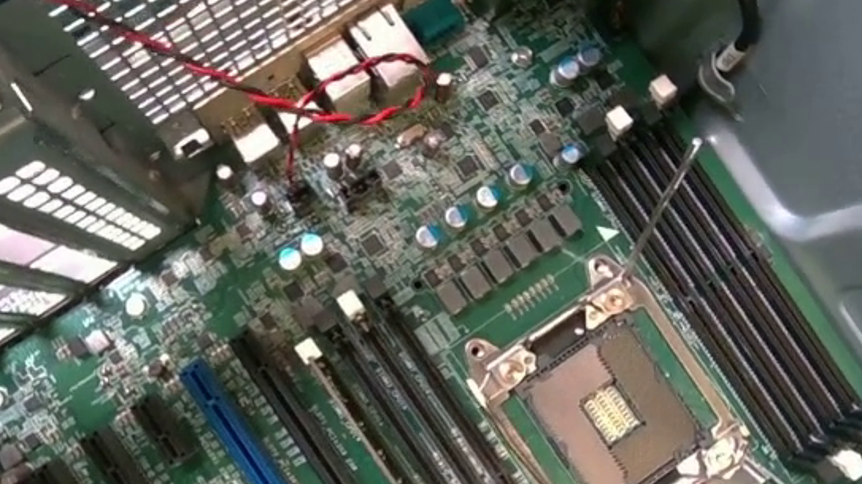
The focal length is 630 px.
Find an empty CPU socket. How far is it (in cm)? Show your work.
Location: (616, 414)
Edges: (530, 472), (694, 355)
Size in the image = √((694 - 530)² + (472 - 355)²) = 201 px
Physical size ≈ 7.7 cm
Distance = focal length × physical size / size in the image = 630 × 7.7 / 201 = 24.1 cm
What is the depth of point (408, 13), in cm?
22.1
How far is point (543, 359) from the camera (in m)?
0.23
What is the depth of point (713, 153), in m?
0.24
